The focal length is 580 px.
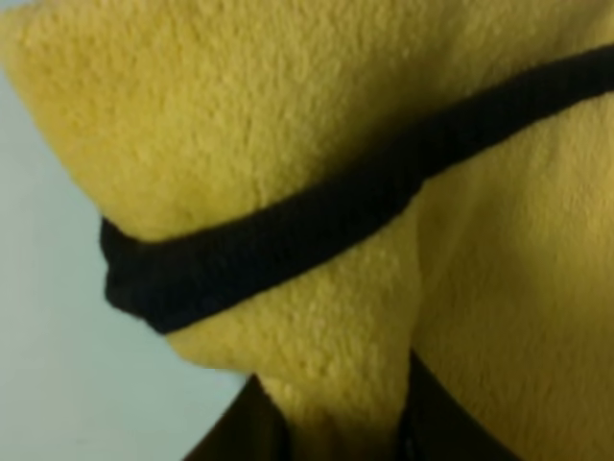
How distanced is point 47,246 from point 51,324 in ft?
0.10

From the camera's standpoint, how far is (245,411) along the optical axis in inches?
3.59

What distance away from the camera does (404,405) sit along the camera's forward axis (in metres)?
0.09

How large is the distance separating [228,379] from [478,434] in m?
0.14

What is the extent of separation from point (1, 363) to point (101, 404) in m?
0.05

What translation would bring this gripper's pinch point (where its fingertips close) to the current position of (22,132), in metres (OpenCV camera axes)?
(-0.110, -0.068, 0.093)

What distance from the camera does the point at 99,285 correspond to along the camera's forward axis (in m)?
0.22

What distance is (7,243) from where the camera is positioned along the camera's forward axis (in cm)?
22.7

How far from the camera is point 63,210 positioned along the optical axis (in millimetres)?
219

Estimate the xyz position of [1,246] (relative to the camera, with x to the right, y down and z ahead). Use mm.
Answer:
(-121, 5, 228)

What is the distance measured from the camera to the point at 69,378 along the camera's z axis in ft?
0.76

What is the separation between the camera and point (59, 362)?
9.16 inches

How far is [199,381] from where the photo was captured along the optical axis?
219 mm

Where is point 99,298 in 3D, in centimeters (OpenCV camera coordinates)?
(-8.1, 2.4, 22.3)

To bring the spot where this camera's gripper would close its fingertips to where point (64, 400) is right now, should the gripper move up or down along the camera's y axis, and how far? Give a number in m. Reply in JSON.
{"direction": "down", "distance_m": 0.037}

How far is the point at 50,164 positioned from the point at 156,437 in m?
0.11

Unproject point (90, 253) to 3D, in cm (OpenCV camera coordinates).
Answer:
(-8.3, 0.7, 22.0)

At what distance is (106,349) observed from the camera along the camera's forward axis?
0.23 metres

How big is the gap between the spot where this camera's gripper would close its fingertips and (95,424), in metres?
0.15
